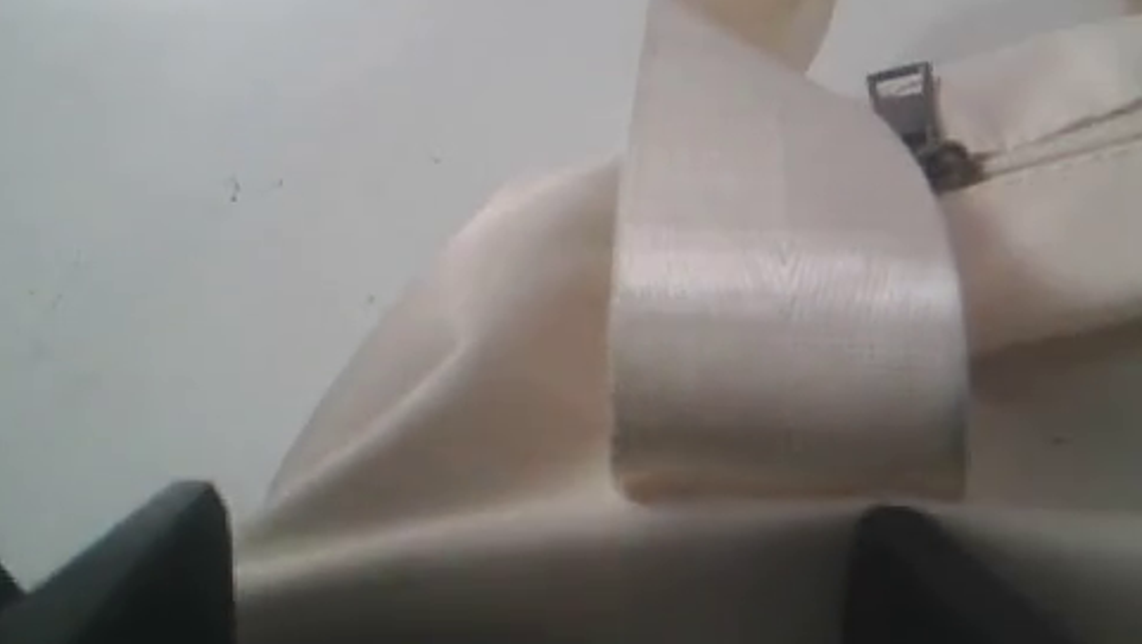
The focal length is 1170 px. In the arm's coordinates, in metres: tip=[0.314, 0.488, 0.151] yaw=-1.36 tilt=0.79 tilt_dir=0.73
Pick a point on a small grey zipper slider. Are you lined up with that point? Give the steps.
Small grey zipper slider: pixel (905, 96)
Where the gripper would land if it went straight down: (838, 620)
Offset right in the picture ≈ 0.031 m
Offset up in the picture ≈ 0.083 m
Picture right, in the arm's axes = (cos(yaw), sin(yaw)) = (cos(-1.36), sin(-1.36)) = (0.209, -0.978)
Picture up, in the arm's axes = (-sin(yaw), cos(yaw)) = (0.978, 0.209)
Move = offset right * picture right + offset up * picture up = 0.031 * (0.209, -0.978) + 0.083 * (0.978, 0.209) = (0.088, -0.013) m
New position = tip + move = (0.314, 0.488) + (0.088, -0.013) = (0.402, 0.475) m
Distance to move = sqrt(0.088^2 + (-0.013)^2) = 0.089 m
Lined up (within 0.02 m)? 0.089 >= 0.02, so no
